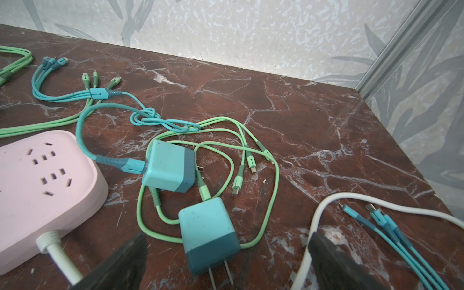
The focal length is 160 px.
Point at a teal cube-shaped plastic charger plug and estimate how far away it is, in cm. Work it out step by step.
Position in the image: (211, 244)
Edge pixels: (183, 244), (233, 226)
Apparent size = √((233 - 183)² + (244 - 226)²) = 53 px
Real size ≈ 4.0 cm
Distance from the camera = focal length · real size / apparent size = 160 · 4.0 / 53 = 12.1 cm
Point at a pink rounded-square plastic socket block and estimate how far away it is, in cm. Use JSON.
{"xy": [54, 186], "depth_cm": 13.5}
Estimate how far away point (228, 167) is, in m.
0.207
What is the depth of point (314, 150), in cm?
24.7
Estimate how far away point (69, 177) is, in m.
0.141
